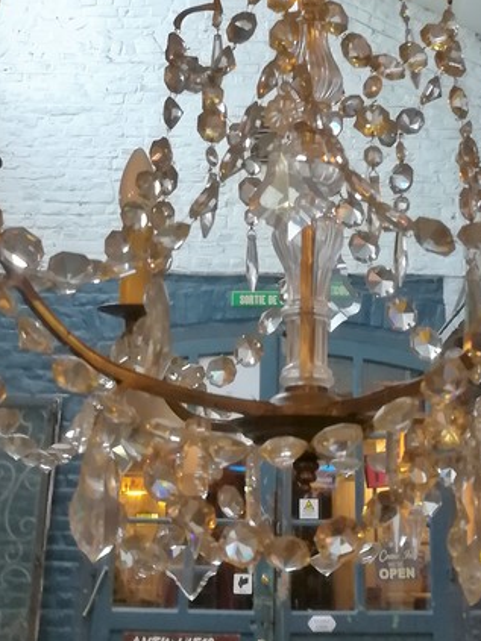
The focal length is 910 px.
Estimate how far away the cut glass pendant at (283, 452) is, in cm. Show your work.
Endpoints: (259, 449), (307, 448)
True span ≈ 2.2 cm
Span in pixels = √((307 - 259)² + (449 - 448)²) = 48 px
Distance = focal length · true span / span in pixels = 910 · 2.2 / 48 = 41.7 cm
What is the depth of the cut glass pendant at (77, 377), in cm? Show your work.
Endpoints: (52, 375), (97, 375)
True span ≈ 2.3 cm
Span in pixels = 97 - 52 = 45 px
Distance = focal length · true span / span in pixels = 910 · 2.3 / 45 = 46.5 cm
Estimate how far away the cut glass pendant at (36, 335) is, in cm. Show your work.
Endpoints: (32, 317), (32, 352)
True span ≈ 1.8 cm
Span in pixels = 352 - 317 = 35 px
Distance = focal length · true span / span in pixels = 910 · 1.8 / 35 = 46.8 cm
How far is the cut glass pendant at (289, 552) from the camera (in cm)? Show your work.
Endpoints: (268, 555), (310, 555)
True span ≈ 2.2 cm
Span in pixels = 310 - 268 = 42 px
Distance = focal length · true span / span in pixels = 910 · 2.2 / 42 = 47.7 cm
